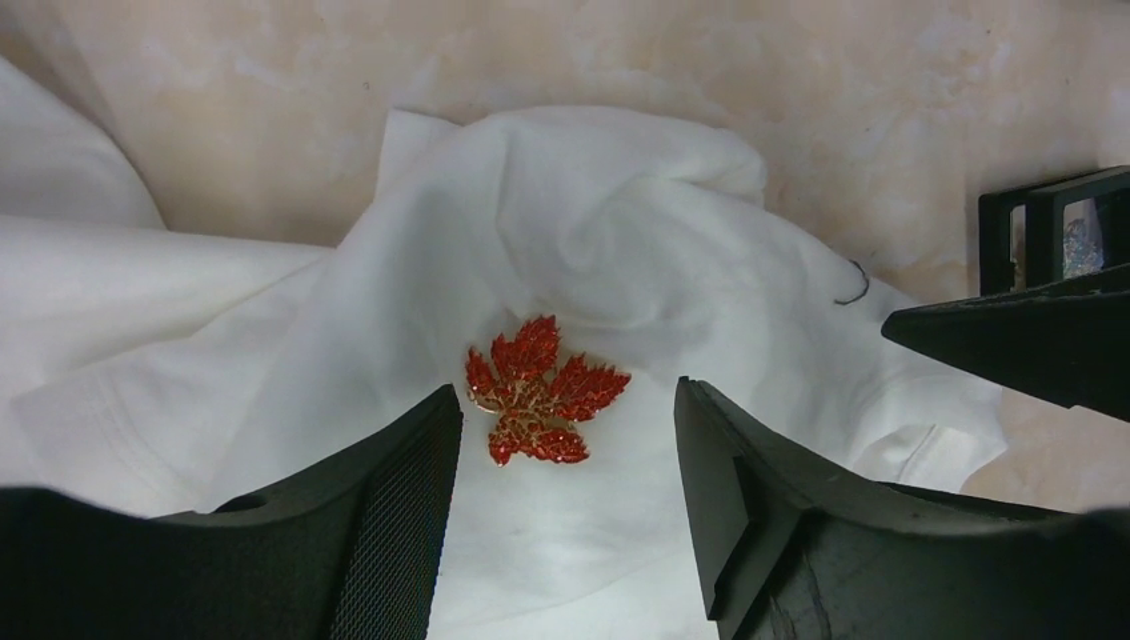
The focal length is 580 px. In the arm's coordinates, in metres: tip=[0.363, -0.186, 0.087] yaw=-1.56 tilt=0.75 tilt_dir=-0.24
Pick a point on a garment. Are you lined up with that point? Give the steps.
Garment: pixel (241, 352)
Where the gripper would land if it went straight down: (562, 380)
Offset right in the picture ≈ -0.085 m
Offset up in the picture ≈ 0.010 m
Picture right, in the arm's axes = (cos(yaw), sin(yaw)) = (cos(-1.56), sin(-1.56)) = (0.011, -1.000)
Picture up, in the arm's axes = (-sin(yaw), cos(yaw)) = (1.000, 0.011)
Move = offset right × picture right + offset up × picture up = -0.085 × (0.011, -1.000) + 0.010 × (1.000, 0.011) = (0.009, 0.085) m
Target = tip + move = (0.363, -0.186) + (0.009, 0.085) = (0.372, -0.101) m
Distance to move = √(0.009² + 0.085²) = 0.085 m
Lined up (within 0.02 m)? 0.085 ≥ 0.02, so no
